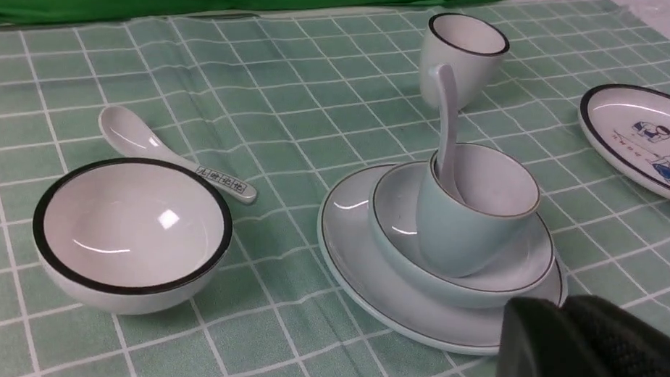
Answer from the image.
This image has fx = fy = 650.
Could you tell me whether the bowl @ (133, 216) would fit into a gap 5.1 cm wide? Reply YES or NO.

NO

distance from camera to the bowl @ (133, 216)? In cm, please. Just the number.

42.5

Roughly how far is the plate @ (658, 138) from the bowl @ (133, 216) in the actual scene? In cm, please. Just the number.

55.2

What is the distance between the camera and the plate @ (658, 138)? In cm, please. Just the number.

68.7

